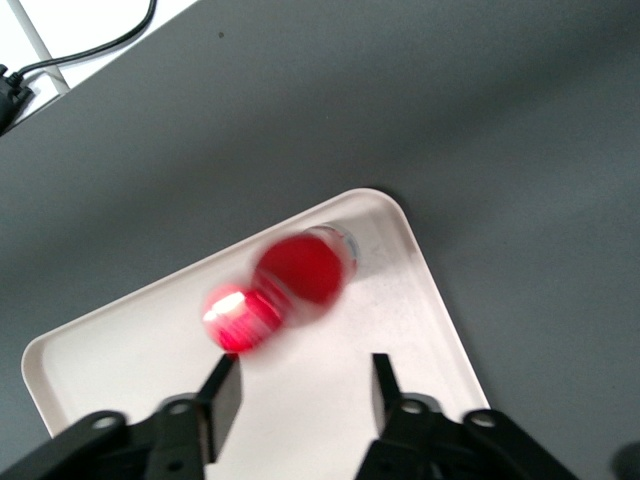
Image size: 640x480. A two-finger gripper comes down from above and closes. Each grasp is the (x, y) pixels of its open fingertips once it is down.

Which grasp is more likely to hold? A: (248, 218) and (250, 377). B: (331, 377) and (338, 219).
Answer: A

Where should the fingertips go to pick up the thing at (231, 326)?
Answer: [[269, 218], [290, 372]]

